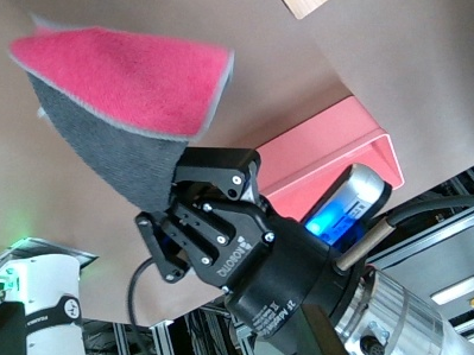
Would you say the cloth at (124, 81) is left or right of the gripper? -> left
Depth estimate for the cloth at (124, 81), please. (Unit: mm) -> 338 mm
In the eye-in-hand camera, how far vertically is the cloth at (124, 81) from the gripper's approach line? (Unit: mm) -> up: 88 mm
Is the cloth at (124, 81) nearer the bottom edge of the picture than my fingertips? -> no
